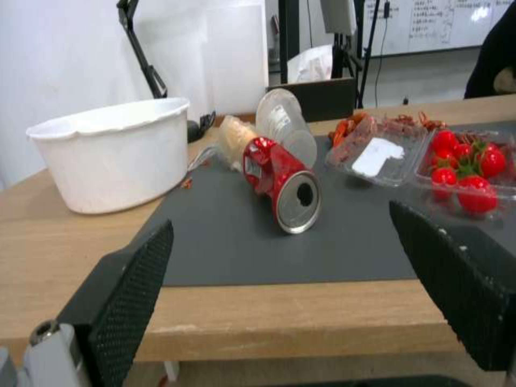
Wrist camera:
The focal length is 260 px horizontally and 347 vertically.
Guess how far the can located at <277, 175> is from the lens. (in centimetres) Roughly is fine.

27 centimetres from the camera.

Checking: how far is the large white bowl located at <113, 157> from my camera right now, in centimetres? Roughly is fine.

The depth is 33 centimetres.

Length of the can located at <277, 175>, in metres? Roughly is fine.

Approximately 0.13 metres.

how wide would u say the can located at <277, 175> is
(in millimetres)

Just about 48 millimetres.

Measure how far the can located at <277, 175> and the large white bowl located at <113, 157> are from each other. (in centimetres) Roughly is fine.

That's roughly 21 centimetres.

